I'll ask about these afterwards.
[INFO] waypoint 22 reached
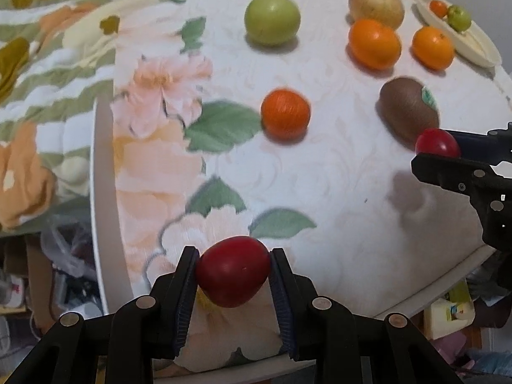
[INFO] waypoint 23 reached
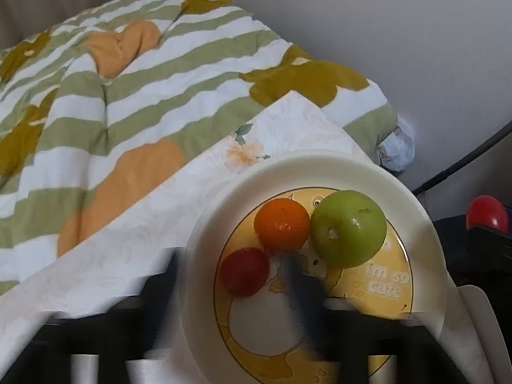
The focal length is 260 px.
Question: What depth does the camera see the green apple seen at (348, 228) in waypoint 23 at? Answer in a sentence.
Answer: It's 5.6 inches away.

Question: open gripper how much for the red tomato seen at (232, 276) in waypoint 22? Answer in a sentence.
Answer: I'd say 1.3 inches.

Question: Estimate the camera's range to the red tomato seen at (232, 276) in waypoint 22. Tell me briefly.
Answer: 3.9 inches or so.

